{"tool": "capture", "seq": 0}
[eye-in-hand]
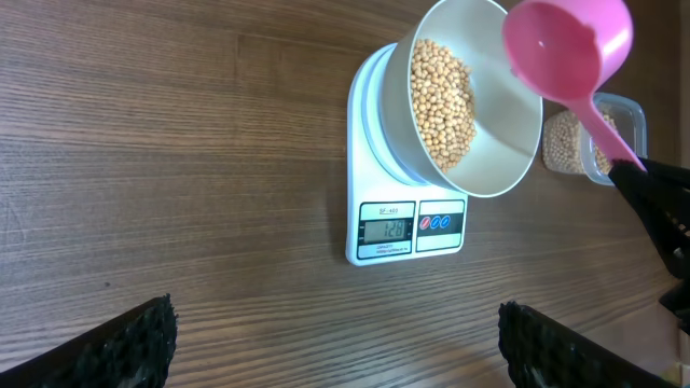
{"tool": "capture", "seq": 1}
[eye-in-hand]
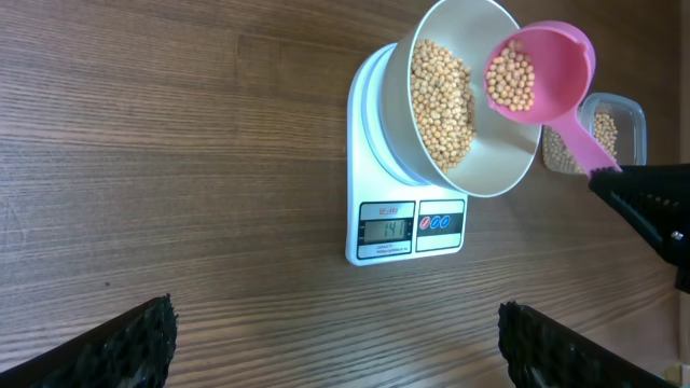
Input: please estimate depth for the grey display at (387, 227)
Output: Around 13.5 inches
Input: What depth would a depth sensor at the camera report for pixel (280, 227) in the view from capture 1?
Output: Around 12.1 inches
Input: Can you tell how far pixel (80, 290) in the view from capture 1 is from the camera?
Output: Around 9.3 inches
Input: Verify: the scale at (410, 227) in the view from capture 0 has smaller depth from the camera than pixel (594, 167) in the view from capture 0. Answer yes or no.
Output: Yes
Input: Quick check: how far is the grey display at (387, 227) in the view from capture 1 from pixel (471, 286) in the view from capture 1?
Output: Around 6.4 inches
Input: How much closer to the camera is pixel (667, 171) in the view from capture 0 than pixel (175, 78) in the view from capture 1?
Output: 2.2 inches
